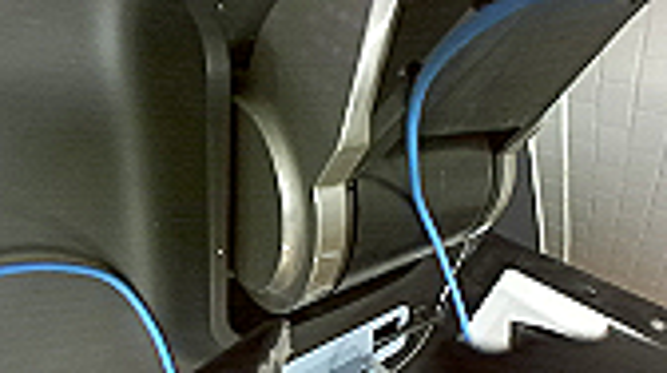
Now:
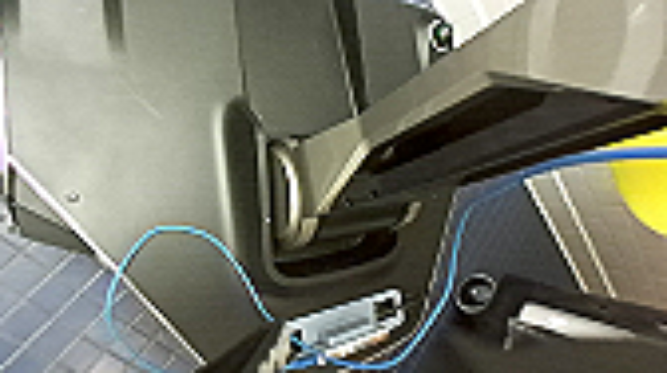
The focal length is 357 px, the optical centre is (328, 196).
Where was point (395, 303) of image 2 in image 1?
[400, 324]
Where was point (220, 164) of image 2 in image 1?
[117, 118]
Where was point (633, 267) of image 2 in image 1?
[598, 226]
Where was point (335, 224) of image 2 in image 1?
[357, 271]
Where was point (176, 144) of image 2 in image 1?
out of view
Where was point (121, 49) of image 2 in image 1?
out of view
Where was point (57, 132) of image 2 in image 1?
out of view
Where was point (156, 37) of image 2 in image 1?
out of view
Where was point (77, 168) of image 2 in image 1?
out of view
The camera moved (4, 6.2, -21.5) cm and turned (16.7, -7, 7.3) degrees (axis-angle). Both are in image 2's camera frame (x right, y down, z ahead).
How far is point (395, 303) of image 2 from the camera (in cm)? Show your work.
In image 1: (400, 324)
Lens distortion: small
Corrected for the turn = (400, 324) rotated by (-16.7, 7, -7.3) degrees = (490, 451)
Shift in y = 451 - 303 = 148 px
Pixels from centre = 451 - 196 = 255 px
Depth = (focal length * move down - pixels from centre * move ahead) / shift = (357 * 6.2 - 255 * (-21.5)) / 148 = (2213.4 - (-5482.5)) / 148 = 7695.9 / 148 = 52.0 cm
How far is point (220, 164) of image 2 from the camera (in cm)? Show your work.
In image 1: (117, 118)
Lens distortion: small
Corrected for the turn = (117, 118) rotated by (-16.7, 7, -7.3) degrees = (173, 247)
Shift in y = 247 - 164 = 83 px
Pixels from centre = 247 - 196 = 51 px
Depth = (focal length * move down - pixels from centre * move ahead) / shift = (357 * 6.2 - 51 * (-21.5)) / 83 = (2213.4 - (-1096.5)) / 83 = 3309.9 / 83 = 39.9 cm
